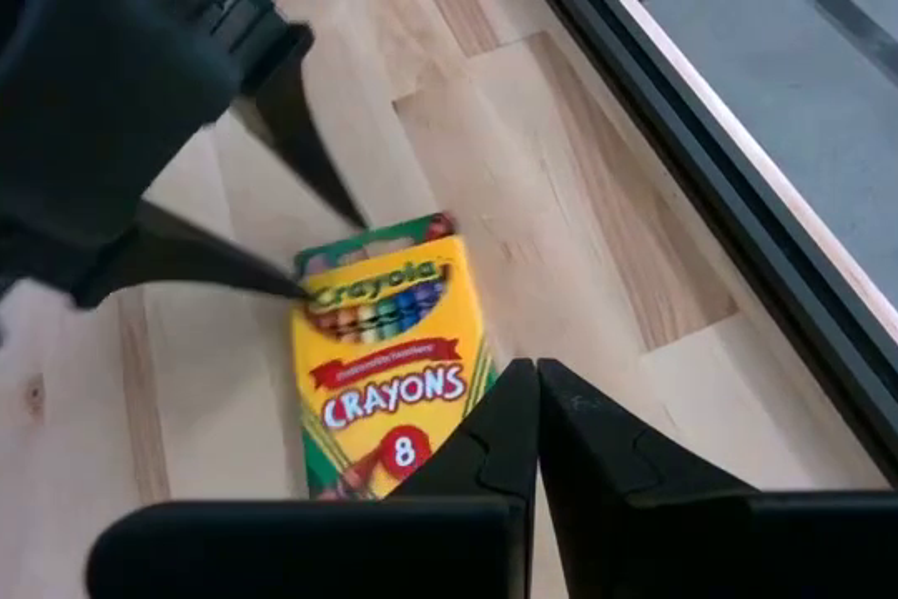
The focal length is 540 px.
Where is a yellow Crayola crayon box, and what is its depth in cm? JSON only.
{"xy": [389, 348], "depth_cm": 20.5}
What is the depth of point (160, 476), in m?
0.197
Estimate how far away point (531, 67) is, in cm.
26.5
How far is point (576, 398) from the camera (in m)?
0.085
